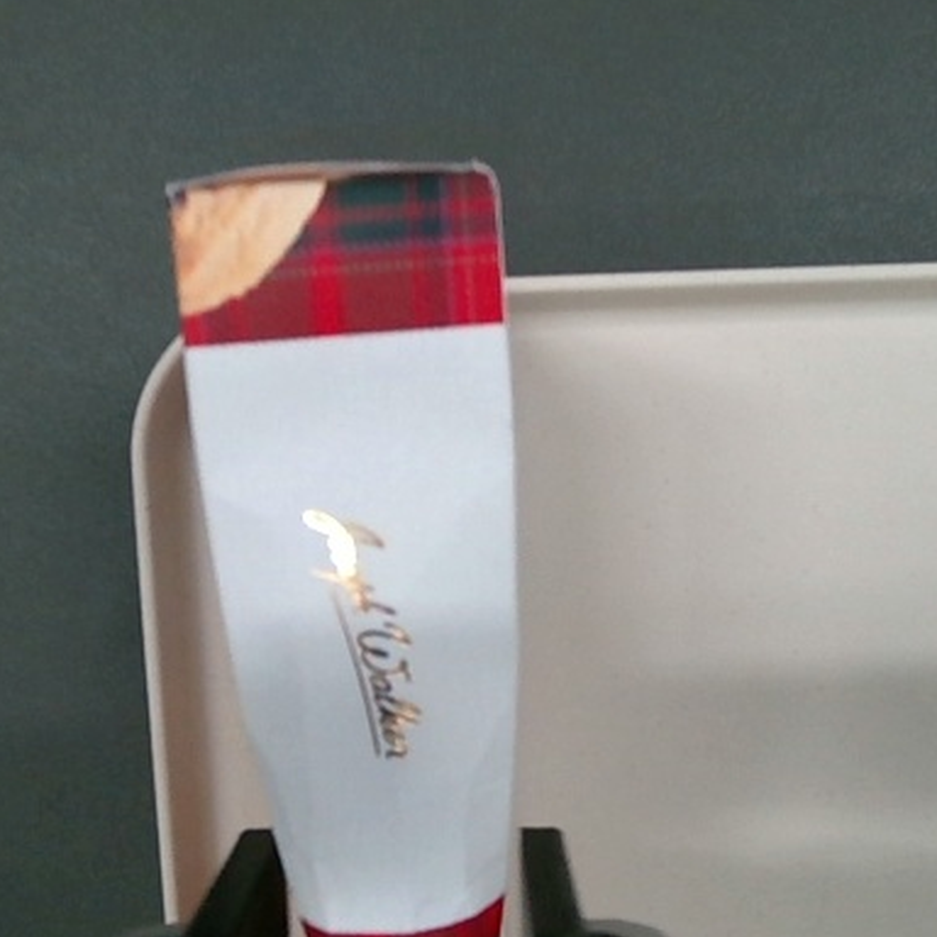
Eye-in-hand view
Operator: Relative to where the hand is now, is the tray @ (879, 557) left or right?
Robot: I'd say right.
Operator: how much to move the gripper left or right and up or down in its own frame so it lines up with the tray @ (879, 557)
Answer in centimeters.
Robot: It's 10.3 centimeters right and 4.5 centimeters up.
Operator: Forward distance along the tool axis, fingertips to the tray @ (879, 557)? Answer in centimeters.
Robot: Something like 4.7 centimeters.
